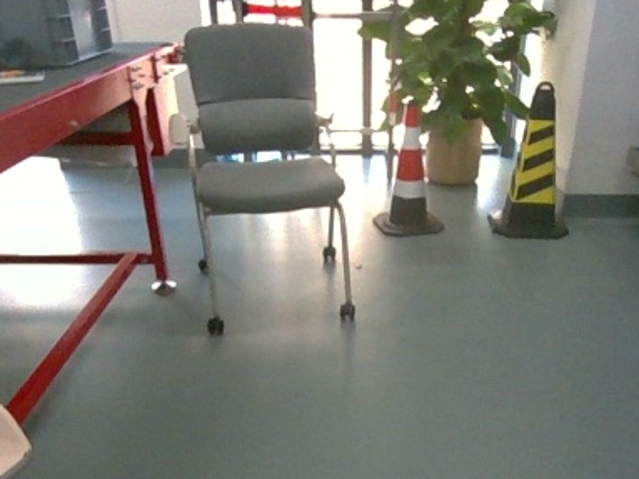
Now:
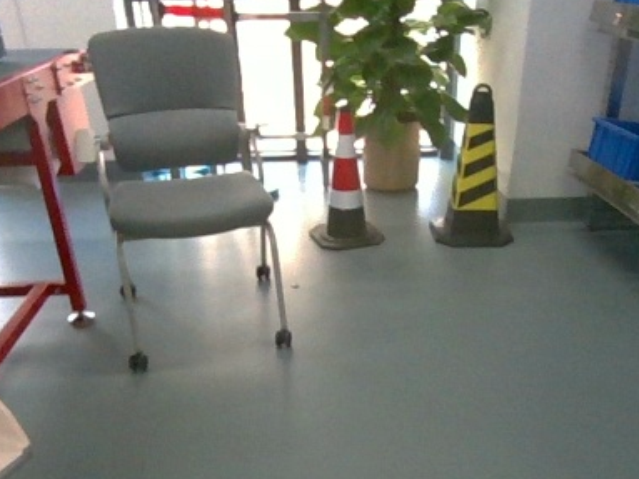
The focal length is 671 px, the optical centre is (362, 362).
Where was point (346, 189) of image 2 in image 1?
[410, 179]
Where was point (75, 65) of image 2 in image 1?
[170, 57]
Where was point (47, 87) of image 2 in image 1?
[147, 75]
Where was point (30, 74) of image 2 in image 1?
[135, 63]
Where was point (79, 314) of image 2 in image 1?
[162, 283]
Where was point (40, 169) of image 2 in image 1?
[138, 149]
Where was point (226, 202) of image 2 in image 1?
[301, 183]
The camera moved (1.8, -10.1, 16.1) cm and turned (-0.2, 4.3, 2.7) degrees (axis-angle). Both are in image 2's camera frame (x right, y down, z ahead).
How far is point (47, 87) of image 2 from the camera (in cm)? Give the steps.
In image 1: (147, 75)
Lens distortion: small
With the camera's turn undone = (147, 75) rotated by (0.2, -4.3, -2.7) degrees = (76, 76)
Shift in x = 76 − 47 = 29 px
Pixels from centre = 76 − 362 = -286 px
Depth = (focal length × move right − pixels from centre × move ahead) ÷ shift = (671 × 1.8 − (-286) × 16.1) ÷ 29 = (1207.8 − (-4604.6)) ÷ 29 = 5812.4 ÷ 29 = 200.4 cm
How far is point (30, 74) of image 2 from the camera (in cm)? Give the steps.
In image 1: (135, 63)
Lens distortion: small
With the camera's turn undone = (135, 63) rotated by (0.2, -4.3, -2.7) degrees = (62, 64)
Shift in x = 62 − 30 = 32 px
Pixels from centre = 62 − 362 = -300 px
Depth = (focal length × move right − pixels from centre × move ahead) ÷ shift = (671 × 1.8 − (-300) × 16.1) ÷ 32 = (1207.8 − (-4830)) ÷ 32 = 6037.8 ÷ 32 = 188.7 cm
